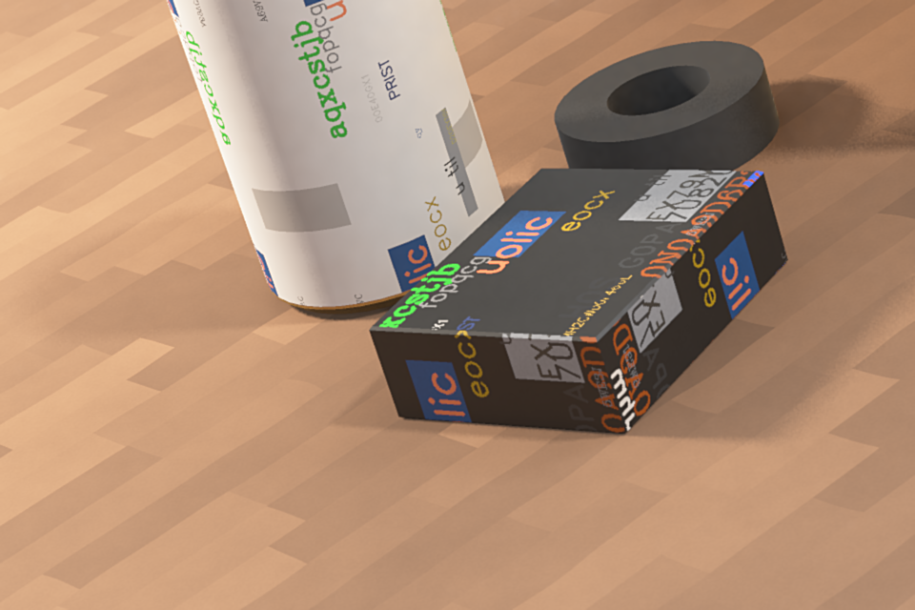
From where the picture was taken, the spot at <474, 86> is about 111.4 centimeters away.
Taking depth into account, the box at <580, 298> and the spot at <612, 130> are 12.6 centimeters apart.
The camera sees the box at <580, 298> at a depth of 88.7 centimeters.
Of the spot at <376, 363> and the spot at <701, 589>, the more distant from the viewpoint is the spot at <376, 363>.
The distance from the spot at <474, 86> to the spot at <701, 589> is 34.6 centimeters.
